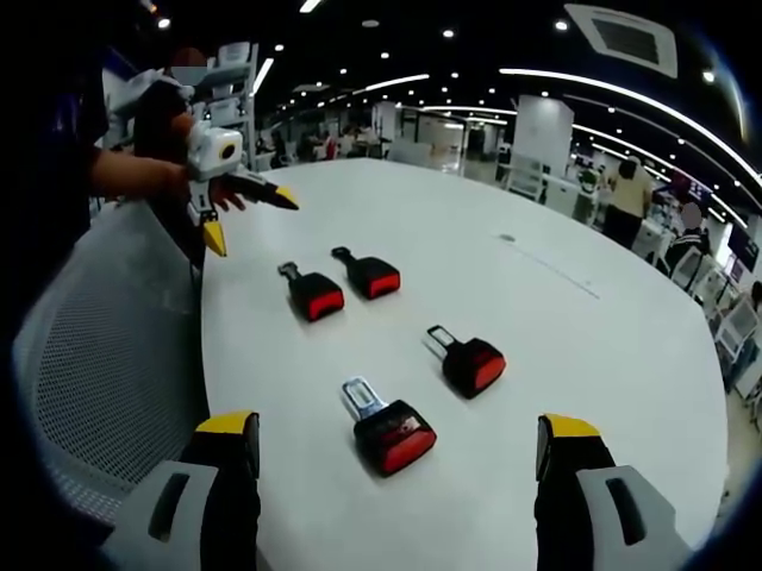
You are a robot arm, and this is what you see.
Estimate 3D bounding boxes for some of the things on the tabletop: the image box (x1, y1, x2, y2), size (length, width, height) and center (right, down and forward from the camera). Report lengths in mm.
- black red seat belt buckle: [342, 377, 437, 476]; [93, 50, 32]; [-7, 107, 180] mm
- black red seat belt buckle: [427, 325, 507, 399]; [71, 47, 34]; [80, 74, 228] mm

